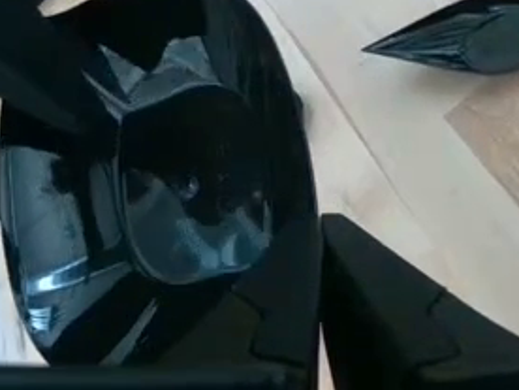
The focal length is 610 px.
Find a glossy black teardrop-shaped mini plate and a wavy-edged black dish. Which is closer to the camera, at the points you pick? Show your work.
Glossy black teardrop-shaped mini plate: at (484, 36), depth ≈ 32.3 cm
Wavy-edged black dish: at (155, 210), depth ≈ 14.2 cm
Compare the depths: 14.2 < 32.3
Closer: wavy-edged black dish
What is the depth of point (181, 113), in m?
0.143
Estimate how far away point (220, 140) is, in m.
0.137
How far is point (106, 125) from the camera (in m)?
0.152
